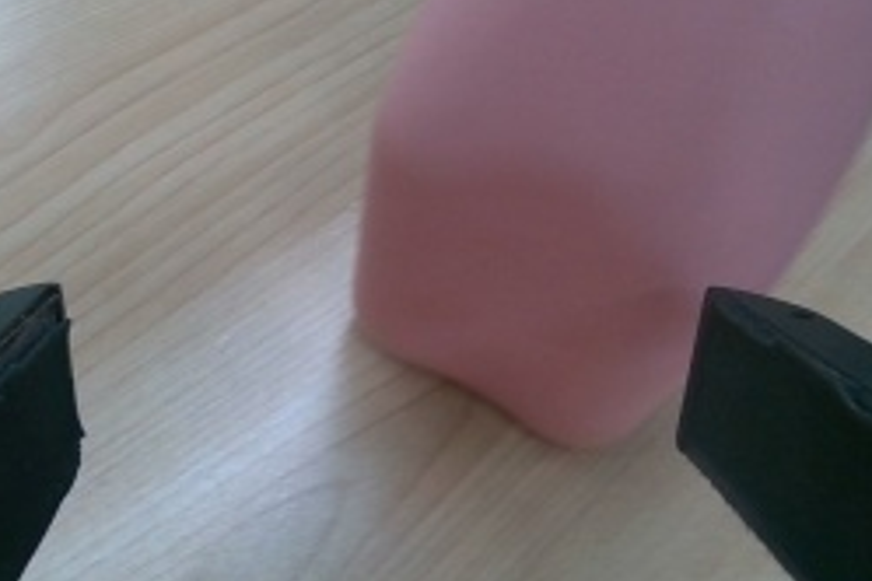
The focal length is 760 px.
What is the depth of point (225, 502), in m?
0.153
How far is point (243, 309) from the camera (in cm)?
17.6
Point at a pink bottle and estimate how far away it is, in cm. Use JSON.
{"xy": [646, 64], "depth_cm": 9.5}
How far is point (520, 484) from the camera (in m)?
0.159
